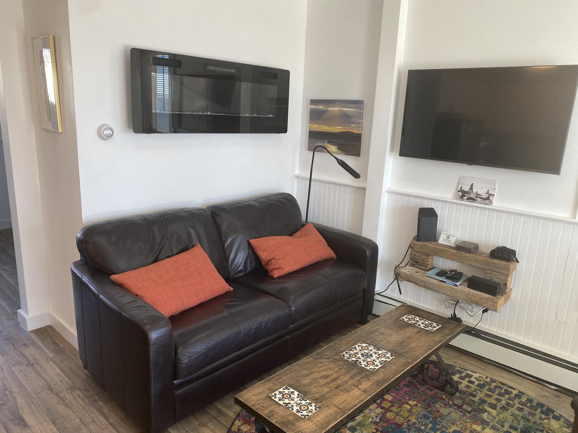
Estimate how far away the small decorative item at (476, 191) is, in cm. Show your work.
Edge pixels: (457, 187), (495, 193)
Actual size: about 23.7 cm
Size in pixels = sqrt((495 - 457)^2 + (193 - 187)^2) = 38 px
Focal length: about 430 px
Distance from the camera = focal length * actual size / size in pixels = 430 * 23.7 / 38 = 268.2 cm
